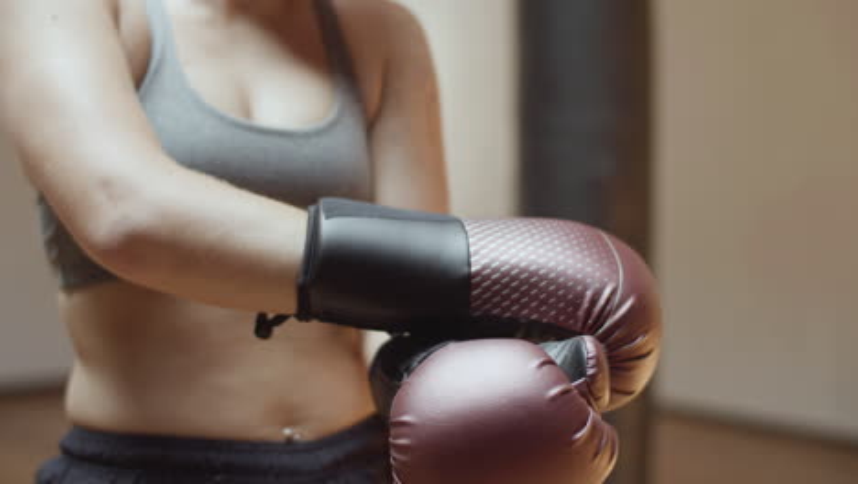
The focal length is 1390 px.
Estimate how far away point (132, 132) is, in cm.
107.3
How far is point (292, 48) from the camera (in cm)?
133.4
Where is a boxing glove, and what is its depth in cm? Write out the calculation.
Location: (481, 283)
Opposite edges: (305, 253), (657, 308)
Size in the image = sqrt((657 - 305)^2 + (308 - 253)^2) = 356 px
Physical size: about 27.0 cm
Distance from the camera = focal length * physical size / size in the image = 1390 * 27.0 / 356 = 105.4 cm
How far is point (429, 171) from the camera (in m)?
1.376
